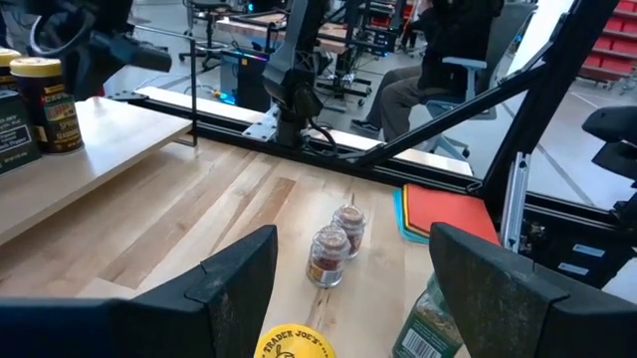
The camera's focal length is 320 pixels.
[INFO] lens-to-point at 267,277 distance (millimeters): 92
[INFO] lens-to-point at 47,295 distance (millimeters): 294
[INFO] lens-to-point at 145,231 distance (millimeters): 382
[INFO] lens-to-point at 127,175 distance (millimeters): 469
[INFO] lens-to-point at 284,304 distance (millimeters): 328
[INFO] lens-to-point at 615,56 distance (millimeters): 3531
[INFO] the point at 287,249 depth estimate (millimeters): 395
